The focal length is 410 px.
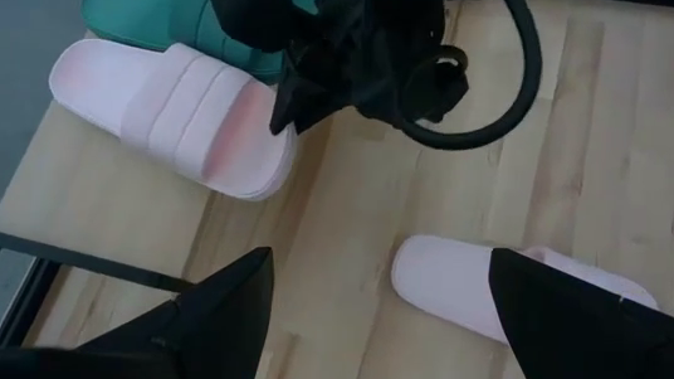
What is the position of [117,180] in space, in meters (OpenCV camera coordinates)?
(-0.196, -0.008, 0.365)

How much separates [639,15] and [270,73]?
1.584 feet

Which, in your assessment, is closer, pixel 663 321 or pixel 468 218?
pixel 663 321

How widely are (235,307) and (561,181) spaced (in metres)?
0.467

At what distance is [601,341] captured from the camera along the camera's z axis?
0.065 meters

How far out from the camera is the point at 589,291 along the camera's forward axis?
0.077 m

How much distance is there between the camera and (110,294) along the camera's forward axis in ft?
1.573

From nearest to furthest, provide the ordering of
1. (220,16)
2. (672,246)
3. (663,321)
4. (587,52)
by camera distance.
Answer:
(663,321) → (220,16) → (672,246) → (587,52)

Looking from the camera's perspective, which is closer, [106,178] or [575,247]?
[106,178]

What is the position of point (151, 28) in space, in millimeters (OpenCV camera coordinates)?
(-167, -145, 371)

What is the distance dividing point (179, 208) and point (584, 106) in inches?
18.28

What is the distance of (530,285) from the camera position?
0.085 meters

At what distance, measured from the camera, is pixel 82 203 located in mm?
363

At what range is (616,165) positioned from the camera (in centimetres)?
45.3

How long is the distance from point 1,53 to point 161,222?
207.5cm

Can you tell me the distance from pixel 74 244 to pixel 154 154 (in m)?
0.116

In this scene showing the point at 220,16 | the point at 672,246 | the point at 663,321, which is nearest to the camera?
the point at 663,321

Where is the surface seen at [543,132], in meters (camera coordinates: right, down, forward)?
(0.245, -0.067, 0.477)

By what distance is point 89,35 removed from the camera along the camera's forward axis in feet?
1.378

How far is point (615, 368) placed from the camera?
0.062m

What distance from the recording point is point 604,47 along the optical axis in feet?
1.647

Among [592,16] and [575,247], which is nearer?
[575,247]

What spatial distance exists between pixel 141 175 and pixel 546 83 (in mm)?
467
